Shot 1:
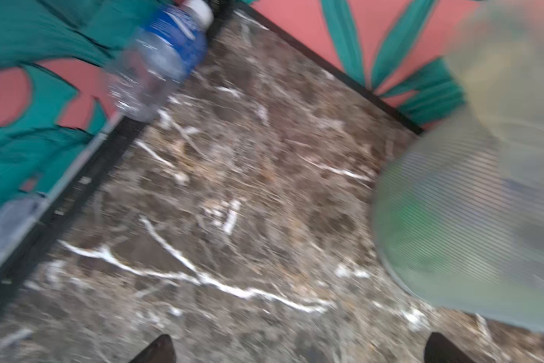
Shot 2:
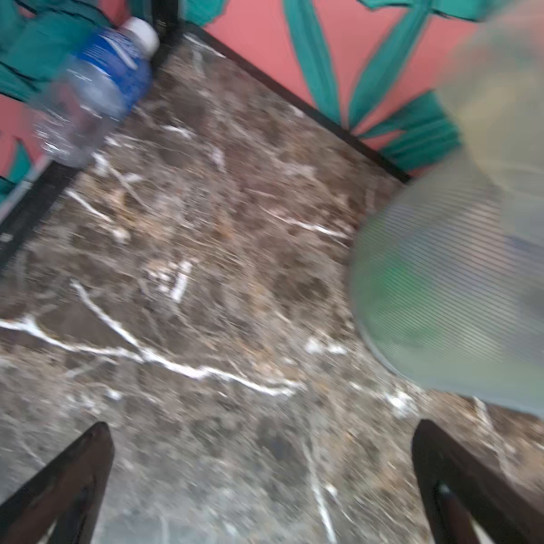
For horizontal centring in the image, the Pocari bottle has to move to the right.
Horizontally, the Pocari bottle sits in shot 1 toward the left.
